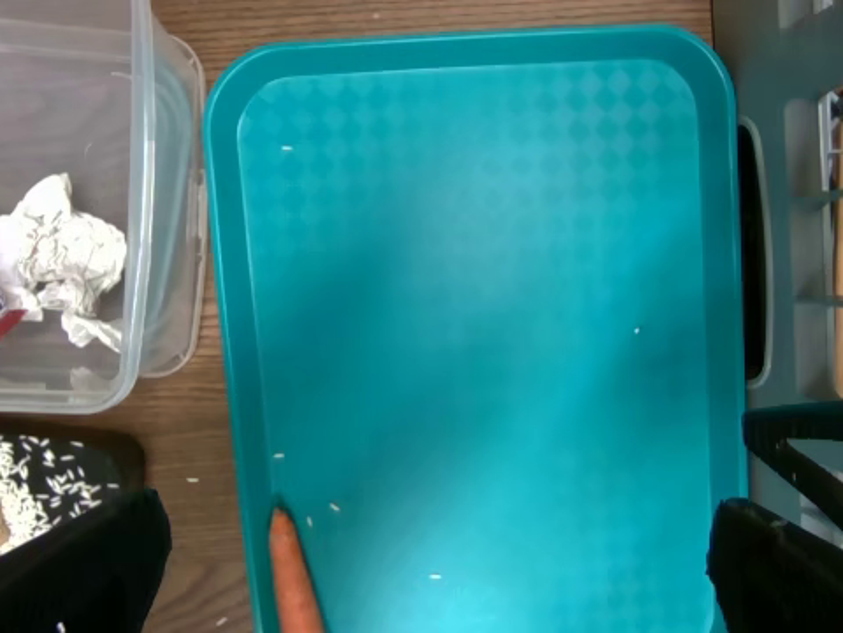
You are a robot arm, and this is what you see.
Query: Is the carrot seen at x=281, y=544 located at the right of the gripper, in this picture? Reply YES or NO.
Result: NO
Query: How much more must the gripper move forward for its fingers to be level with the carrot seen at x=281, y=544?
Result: Around 168 millimetres forward.
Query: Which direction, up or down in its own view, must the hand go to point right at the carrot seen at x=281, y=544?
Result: In the picture, down.
